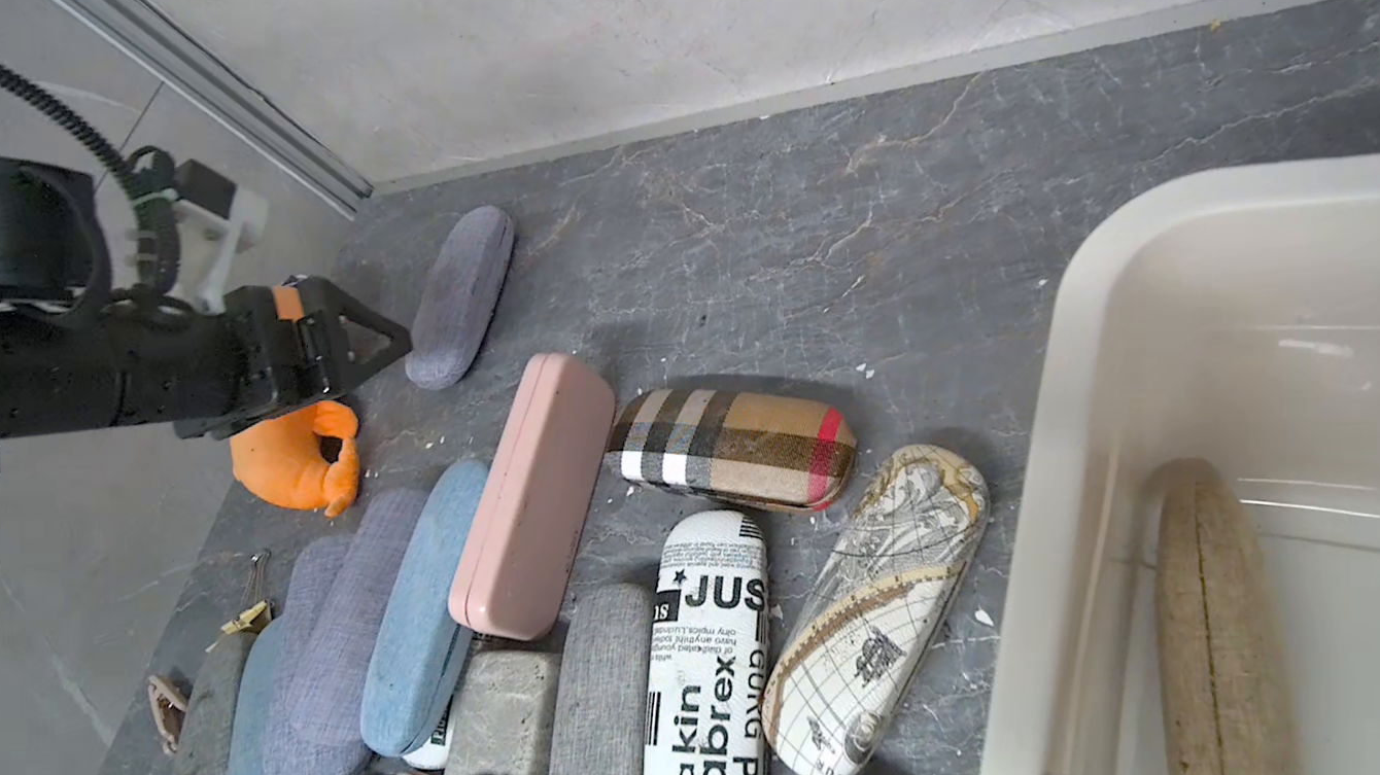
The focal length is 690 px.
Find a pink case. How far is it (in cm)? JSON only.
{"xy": [518, 557], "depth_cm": 40.1}
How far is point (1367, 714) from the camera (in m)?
0.257
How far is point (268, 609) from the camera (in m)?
0.562
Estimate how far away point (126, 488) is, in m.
0.650
